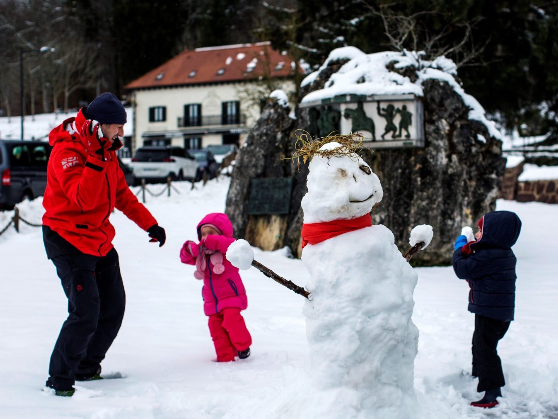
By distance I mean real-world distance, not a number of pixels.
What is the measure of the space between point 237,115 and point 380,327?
39204 millimetres

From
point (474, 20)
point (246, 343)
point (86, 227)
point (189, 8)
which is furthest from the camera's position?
point (189, 8)

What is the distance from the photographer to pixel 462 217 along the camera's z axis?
26.5 ft

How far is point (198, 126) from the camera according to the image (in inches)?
1664

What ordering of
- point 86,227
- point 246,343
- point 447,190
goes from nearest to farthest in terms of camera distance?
point 86,227
point 246,343
point 447,190

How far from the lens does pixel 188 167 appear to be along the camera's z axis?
66.5ft

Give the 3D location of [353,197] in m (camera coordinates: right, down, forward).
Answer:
(0.37, -0.06, 2.84)

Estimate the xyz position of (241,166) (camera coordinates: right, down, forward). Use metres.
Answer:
(-0.60, -0.68, 9.24)

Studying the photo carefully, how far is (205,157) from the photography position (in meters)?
23.4

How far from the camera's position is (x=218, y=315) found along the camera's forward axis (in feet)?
14.6

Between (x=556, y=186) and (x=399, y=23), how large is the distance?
713 cm

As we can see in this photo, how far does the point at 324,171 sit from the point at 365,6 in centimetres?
1029

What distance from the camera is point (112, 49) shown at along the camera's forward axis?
5039 cm

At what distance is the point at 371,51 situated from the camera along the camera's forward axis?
12.7m

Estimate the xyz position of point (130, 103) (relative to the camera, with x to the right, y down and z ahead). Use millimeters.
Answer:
(-12732, -9028, 49530)

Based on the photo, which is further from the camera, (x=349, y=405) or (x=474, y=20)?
(x=474, y=20)

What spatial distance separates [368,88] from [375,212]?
5.60 ft

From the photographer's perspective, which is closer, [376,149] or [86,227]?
[86,227]

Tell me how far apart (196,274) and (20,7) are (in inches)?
2286

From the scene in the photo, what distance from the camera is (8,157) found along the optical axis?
35.8ft

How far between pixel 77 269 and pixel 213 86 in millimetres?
39535

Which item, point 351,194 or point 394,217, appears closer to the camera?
point 351,194

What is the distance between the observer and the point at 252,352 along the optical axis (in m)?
4.57
